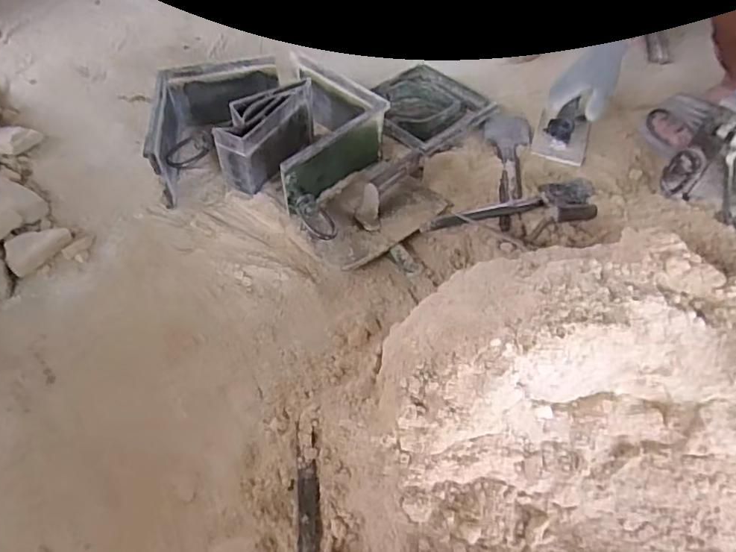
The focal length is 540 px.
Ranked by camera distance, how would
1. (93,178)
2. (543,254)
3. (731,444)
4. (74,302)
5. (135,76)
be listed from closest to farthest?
(731,444) < (543,254) < (74,302) < (93,178) < (135,76)

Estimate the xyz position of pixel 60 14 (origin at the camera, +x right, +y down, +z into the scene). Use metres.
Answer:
(-0.738, -0.628, 1.240)

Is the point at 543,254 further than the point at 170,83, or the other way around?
the point at 170,83

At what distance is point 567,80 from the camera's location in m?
0.909

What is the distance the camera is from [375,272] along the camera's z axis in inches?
31.07

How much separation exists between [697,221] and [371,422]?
54.6cm

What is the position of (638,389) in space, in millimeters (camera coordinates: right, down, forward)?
(259, 110, 544)

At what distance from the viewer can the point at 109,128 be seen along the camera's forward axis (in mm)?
998

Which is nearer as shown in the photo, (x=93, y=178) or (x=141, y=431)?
(x=141, y=431)

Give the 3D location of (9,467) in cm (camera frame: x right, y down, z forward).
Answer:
(-42.3, 22.5, 60.3)

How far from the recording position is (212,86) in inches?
37.09

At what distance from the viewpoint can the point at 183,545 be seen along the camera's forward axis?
56.6 centimetres

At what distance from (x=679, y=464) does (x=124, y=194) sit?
33.40 inches

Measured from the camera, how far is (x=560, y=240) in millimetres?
770

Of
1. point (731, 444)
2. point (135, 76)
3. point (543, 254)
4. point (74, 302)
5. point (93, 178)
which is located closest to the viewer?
point (731, 444)

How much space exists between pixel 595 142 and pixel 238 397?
2.327 feet

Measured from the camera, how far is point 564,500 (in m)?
0.546

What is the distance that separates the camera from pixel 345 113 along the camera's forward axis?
898 mm

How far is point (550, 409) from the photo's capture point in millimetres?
542

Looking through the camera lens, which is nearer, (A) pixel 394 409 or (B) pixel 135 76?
(A) pixel 394 409

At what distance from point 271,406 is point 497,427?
27.0cm

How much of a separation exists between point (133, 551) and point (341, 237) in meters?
0.478

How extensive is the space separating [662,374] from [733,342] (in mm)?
62
